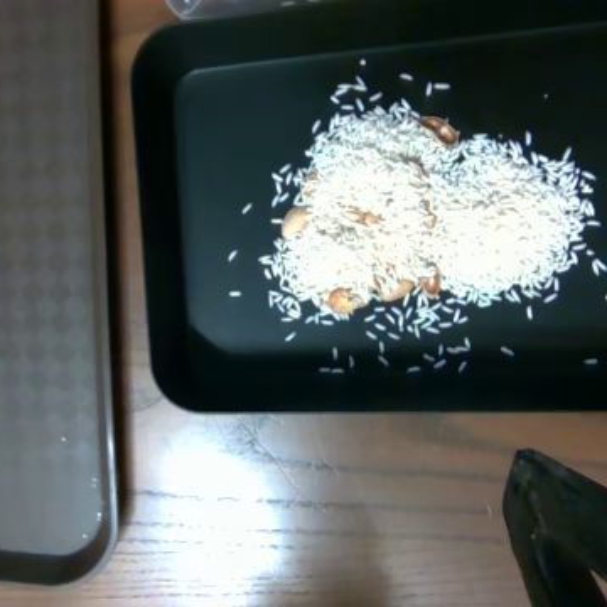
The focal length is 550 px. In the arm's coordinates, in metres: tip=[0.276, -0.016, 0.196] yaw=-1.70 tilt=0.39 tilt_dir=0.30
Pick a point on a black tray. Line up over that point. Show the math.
Black tray: at (604, 75)
Where the gripper would land: (291, 336)
Offset right in the image ≈ 0.145 m
Offset up in the image ≈ 0.130 m
Image right, in the arm's axes = (cos(yaw), sin(yaw)) = (cos(-1.70), sin(-1.70)) = (-0.129, -0.992)
Image up, in the arm's axes = (-sin(yaw), cos(yaw)) = (0.992, -0.129)
Move = offset right · image right + offset up · image up = 0.145 · (-0.129, -0.992) + 0.130 · (0.992, -0.129) = (0.110, -0.161) m
Target = tip + move = (0.276, -0.016) + (0.110, -0.161) = (0.386, -0.177) m
Length of the move = √(0.110² + (-0.161)²) = 0.195 m
Lined up before the move (within 0.02 m)? 0.195 ≥ 0.02, so no
